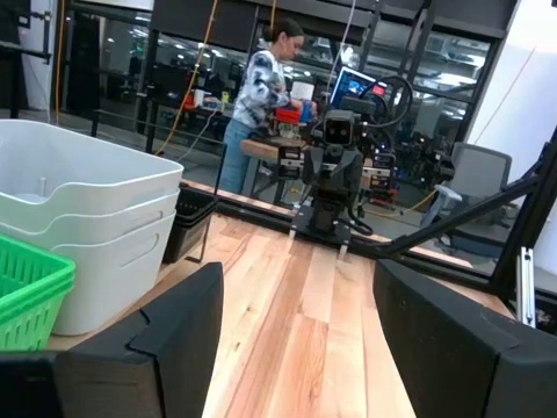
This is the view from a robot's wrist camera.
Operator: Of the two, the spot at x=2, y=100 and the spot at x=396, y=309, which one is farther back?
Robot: spot at x=2, y=100
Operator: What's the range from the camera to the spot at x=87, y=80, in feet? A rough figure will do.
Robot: 12
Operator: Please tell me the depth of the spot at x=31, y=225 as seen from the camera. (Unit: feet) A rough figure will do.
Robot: 1
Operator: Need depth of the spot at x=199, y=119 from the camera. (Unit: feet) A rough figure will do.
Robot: 11
